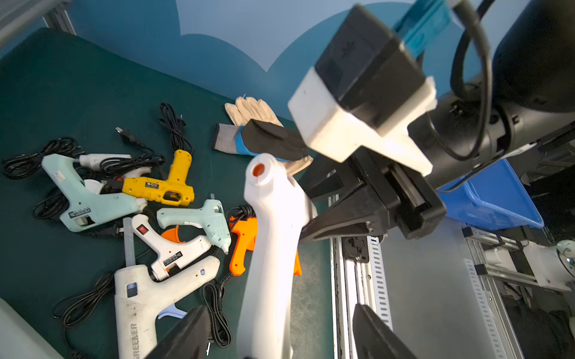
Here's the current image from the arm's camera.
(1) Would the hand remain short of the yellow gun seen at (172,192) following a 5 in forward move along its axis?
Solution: Yes
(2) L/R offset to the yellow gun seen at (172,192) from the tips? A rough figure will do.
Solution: 20 cm left
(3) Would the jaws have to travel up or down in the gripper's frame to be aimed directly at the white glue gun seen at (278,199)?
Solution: Up
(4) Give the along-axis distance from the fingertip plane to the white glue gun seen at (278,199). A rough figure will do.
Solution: 4 cm
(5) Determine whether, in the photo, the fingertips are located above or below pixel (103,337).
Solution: Above
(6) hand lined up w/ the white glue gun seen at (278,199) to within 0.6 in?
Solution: No
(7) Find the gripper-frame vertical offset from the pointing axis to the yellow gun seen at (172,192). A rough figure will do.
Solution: 8 cm down
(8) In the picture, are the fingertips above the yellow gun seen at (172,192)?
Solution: No
